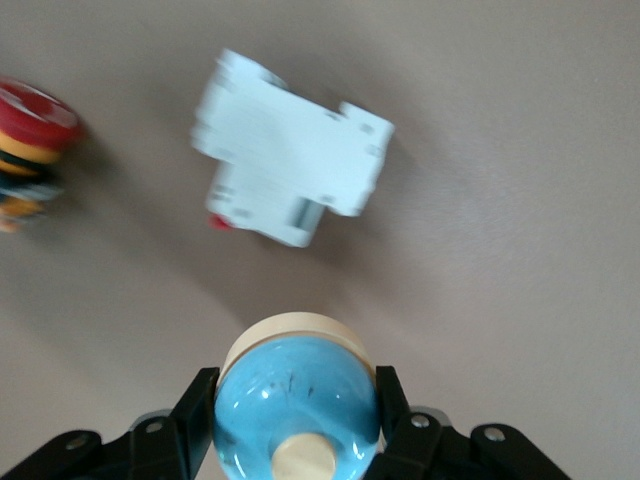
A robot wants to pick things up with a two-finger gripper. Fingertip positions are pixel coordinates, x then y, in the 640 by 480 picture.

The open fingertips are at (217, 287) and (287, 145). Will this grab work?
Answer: No

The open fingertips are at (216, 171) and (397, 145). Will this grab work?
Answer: Yes

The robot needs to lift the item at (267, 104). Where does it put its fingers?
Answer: [[271, 240], [320, 76]]

